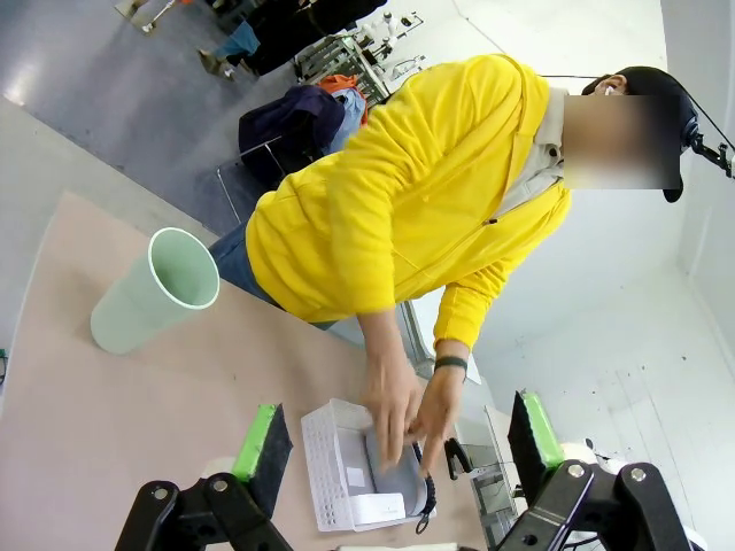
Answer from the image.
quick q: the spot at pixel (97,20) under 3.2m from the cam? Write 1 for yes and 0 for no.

1

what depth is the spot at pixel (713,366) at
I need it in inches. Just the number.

102.2

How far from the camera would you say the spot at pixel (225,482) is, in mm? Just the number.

95

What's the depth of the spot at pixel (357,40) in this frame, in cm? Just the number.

427.5

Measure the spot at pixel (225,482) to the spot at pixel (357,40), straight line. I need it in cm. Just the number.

518.9

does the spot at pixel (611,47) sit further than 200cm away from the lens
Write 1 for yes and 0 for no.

1

